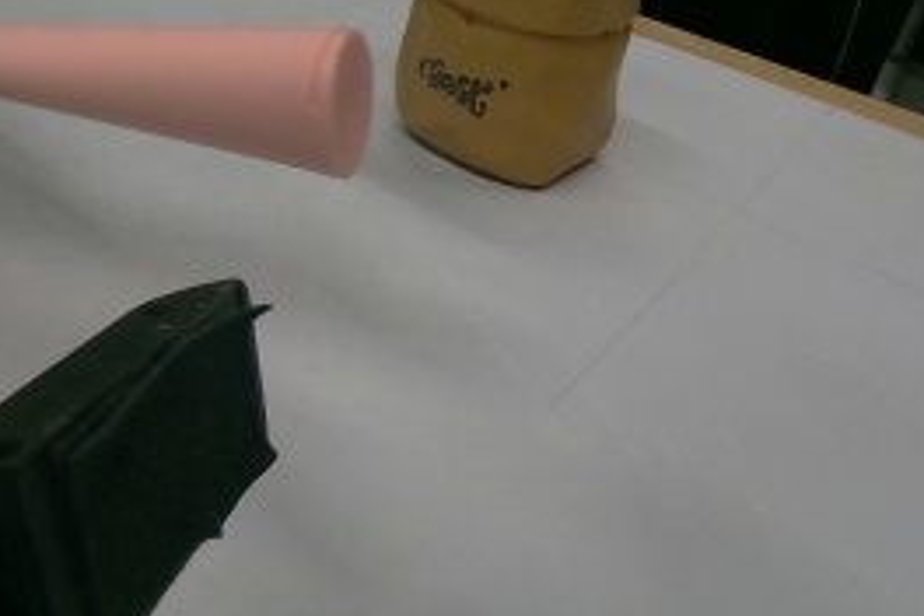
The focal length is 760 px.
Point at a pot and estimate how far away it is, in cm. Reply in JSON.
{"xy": [523, 40], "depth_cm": 24.3}
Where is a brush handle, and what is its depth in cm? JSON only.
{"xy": [155, 85], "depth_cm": 15.2}
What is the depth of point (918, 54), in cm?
148.1
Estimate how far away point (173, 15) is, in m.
0.348
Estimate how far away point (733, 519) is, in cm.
17.4
